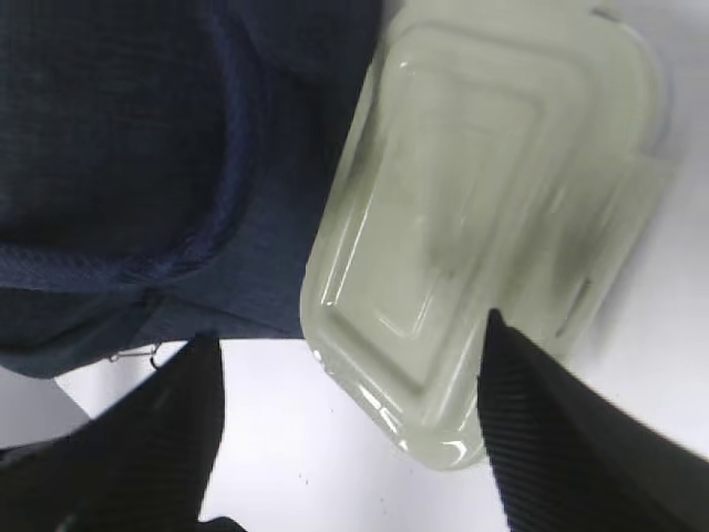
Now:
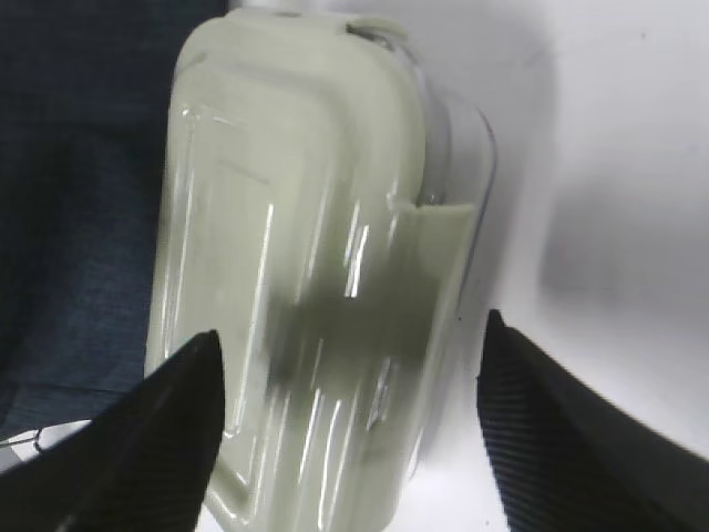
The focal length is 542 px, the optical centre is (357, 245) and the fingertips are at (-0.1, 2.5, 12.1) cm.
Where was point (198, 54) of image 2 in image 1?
[430, 19]
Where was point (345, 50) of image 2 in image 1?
[598, 29]
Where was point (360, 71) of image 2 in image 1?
[613, 44]
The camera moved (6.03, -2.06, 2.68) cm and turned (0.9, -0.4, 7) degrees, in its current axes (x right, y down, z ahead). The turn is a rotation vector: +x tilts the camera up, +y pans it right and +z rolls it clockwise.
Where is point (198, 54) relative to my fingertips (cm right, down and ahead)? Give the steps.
Same point in image 1: (430, 19)
Lens distortion: small
Corrected for the turn = (430, 19) rotated by (-0.9, 0.4, -7) degrees = (406, 21)
Disparity in x = 406 - 198 = 208 px
Pixels from centre = 406 - 357 = 49 px
Depth = (focal length * move right - pixels from centre * move ahead) / disparity = (542 * 6.03 - 49 * 2.68) / 208 = (3268.26 - 131.32) / 208 = 3136.94 / 208 = 15.1 cm
Right of the camera = (x - centre x) * depth / focal length = (198 - 357) * 15.1 / 542 = -4.4 cm
Down from the camera = (y - centre y) * depth / focal length = (54 - 245) * 15.1 / 542 = -5.3 cm
From the fingertips = (right, down, depth) - fingertips = (-4.4, -5.3, 15.1) - (-0.1, 2.5, 12.1) = (-4.3, -7.8, 3.0) cm
If I closed now, would that point be between the fingertips? no
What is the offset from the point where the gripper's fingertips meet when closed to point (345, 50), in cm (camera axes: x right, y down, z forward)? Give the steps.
Same point in image 1: (598, 29)
Lens distortion: small
Corrected for the turn = (598, 29) rotated by (-0.9, 0.4, -7) degrees = (573, 10)
Disparity in x = 573 - 345 = 228 px
Pixels from centre = 573 - 357 = 216 px
Depth = (focal length * move right - pixels from centre * move ahead) / disparity = (542 * 6.03 - 216 * 2.68) / 228 = (3268.26 - 578.88) / 228 = 2689.38 / 228 = 11.8 cm
Right of the camera = (x - centre x) * depth / focal length = (345 - 357) * 11.8 / 542 = -0.3 cm
Down from the camera = (y - centre y) * depth / focal length = (50 - 245) * 11.8 / 542 = -4.2 cm
From the fingertips = (right, down, depth) - fingertips = (-0.3, -4.2, 11.8) - (-0.1, 2.5, 12.1) = (-0.2, -6.7, -0.3) cm
If I closed now, would that point be between the fingertips? no
